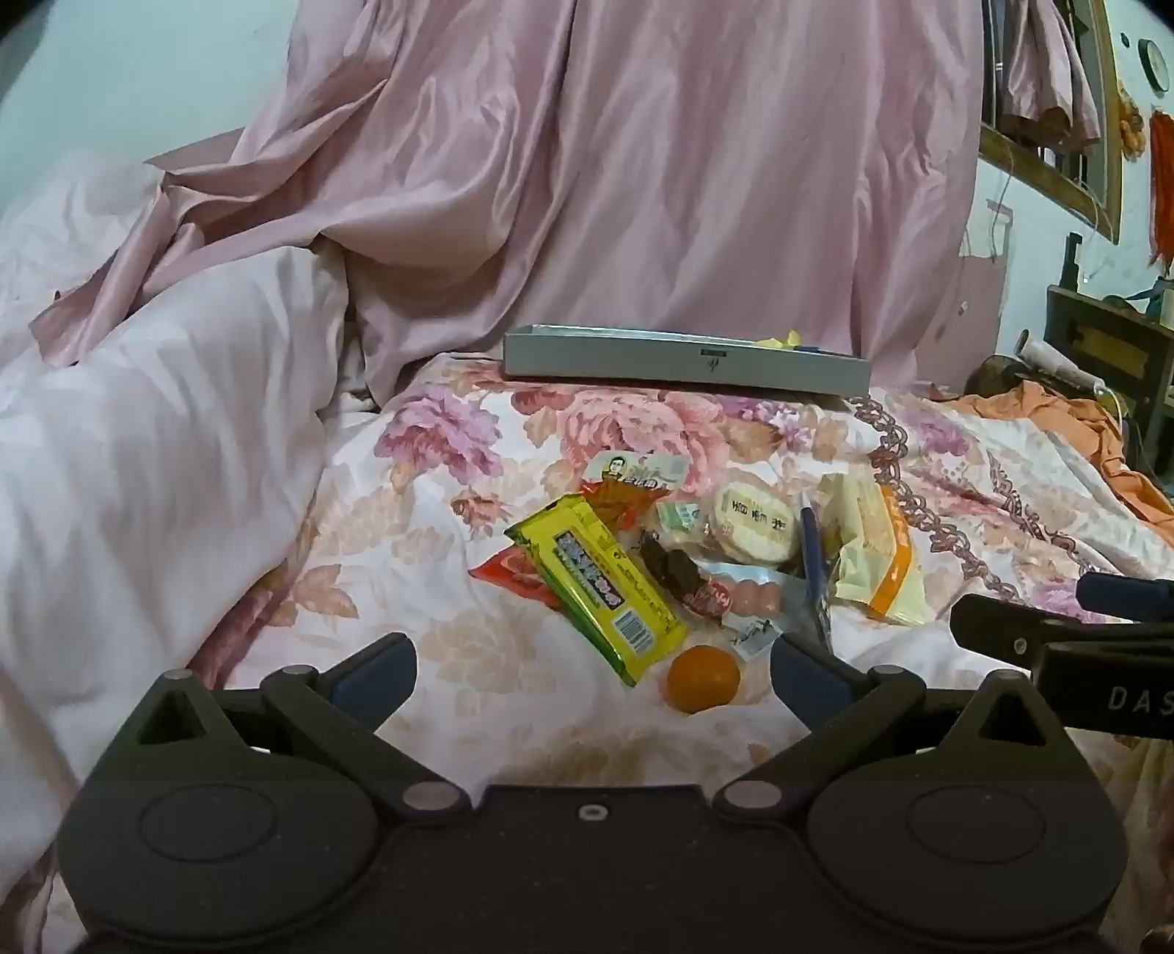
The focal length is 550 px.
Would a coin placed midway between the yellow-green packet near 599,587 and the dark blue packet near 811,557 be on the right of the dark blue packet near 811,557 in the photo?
no
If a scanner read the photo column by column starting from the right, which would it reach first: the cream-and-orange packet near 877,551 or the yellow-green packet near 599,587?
the cream-and-orange packet
